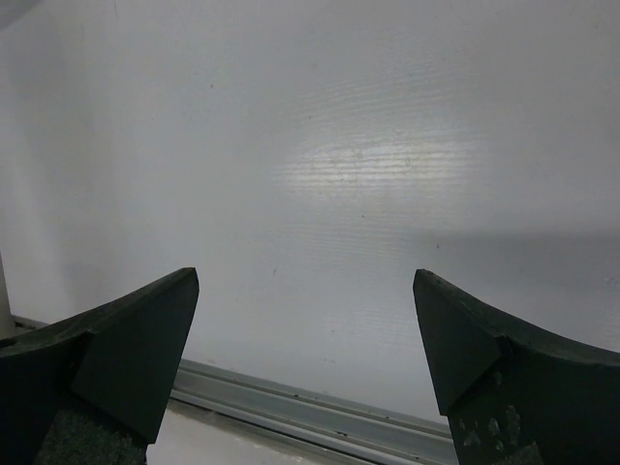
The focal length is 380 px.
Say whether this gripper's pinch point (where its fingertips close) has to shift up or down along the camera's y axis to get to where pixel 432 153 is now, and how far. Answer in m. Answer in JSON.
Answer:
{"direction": "up", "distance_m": 0.072}

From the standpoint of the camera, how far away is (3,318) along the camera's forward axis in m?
0.657

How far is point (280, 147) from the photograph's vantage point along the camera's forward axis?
32.2 centimetres

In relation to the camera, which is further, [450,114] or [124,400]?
[450,114]

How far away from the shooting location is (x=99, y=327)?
0.085 metres

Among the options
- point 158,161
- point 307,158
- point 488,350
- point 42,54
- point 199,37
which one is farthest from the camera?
point 42,54

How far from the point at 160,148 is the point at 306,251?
0.651 feet

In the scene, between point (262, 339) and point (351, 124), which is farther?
point (262, 339)

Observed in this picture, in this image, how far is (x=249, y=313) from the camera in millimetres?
365

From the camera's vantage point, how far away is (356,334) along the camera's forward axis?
31.1 centimetres

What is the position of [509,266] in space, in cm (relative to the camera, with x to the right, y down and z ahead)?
(12.5, 2.4, 24.8)

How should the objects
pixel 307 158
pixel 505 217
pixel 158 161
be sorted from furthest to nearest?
1. pixel 158 161
2. pixel 307 158
3. pixel 505 217

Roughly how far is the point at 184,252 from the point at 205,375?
13.8 cm

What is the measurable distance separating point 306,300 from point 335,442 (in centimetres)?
13.5

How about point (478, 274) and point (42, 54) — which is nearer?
point (478, 274)

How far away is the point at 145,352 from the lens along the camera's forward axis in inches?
4.15

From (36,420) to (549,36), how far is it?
0.282 metres

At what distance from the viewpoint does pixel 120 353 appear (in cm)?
9.3

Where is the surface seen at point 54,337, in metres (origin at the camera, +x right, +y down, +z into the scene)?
(-0.056, 0.023, 0.079)

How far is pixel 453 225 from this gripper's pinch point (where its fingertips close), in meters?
0.151

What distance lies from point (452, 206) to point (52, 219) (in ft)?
1.725

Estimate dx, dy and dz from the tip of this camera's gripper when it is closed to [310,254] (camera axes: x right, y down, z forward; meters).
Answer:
(-0.001, 0.002, 0.173)

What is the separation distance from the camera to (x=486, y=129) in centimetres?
24.3

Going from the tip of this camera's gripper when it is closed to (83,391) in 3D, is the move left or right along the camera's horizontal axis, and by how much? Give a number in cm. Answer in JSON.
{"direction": "left", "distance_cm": 4.3}

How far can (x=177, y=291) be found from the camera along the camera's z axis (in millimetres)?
129

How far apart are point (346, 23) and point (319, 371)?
0.283 metres

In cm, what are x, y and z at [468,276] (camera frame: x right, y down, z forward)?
(10.3, 3.2, 26.1)
